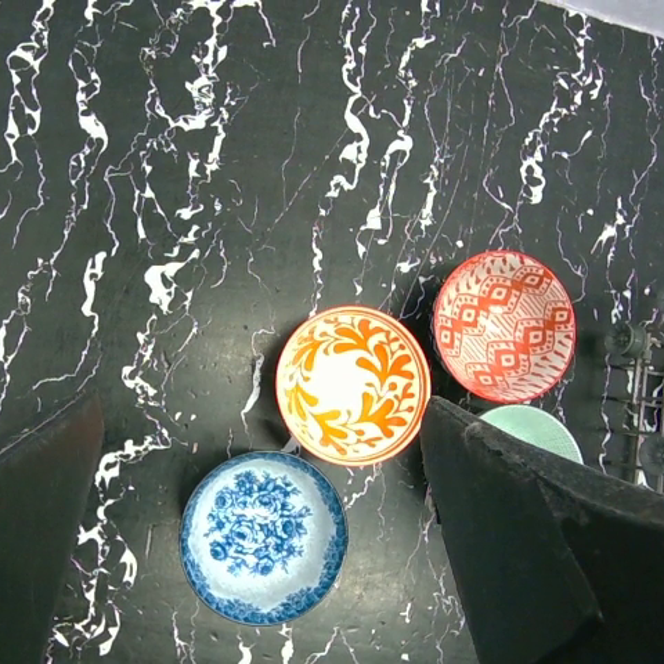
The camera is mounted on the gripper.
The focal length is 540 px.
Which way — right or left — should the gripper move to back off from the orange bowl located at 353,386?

left

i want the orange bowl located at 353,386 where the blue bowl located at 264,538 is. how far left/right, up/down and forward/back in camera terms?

left 0.070 m, down 0.115 m, back 0.017 m

